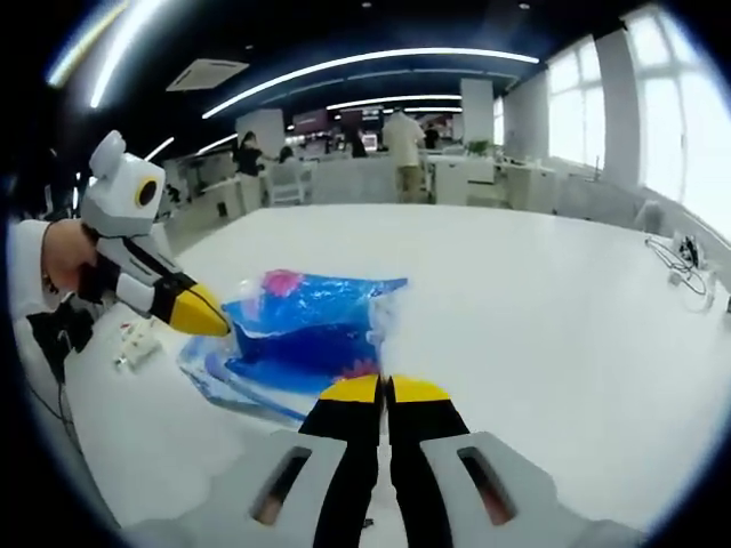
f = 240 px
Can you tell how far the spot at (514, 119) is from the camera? 4.26 m.
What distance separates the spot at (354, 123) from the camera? 2.90 m.
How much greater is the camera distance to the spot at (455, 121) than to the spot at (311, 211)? 3.75 m.
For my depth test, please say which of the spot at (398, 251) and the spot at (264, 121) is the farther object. The spot at (264, 121).
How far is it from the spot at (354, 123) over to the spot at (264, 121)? 2.84 m.
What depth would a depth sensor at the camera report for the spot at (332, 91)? 4.29 m.
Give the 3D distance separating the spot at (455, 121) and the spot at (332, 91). 2.87 m.
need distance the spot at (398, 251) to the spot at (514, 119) 5.97 m.
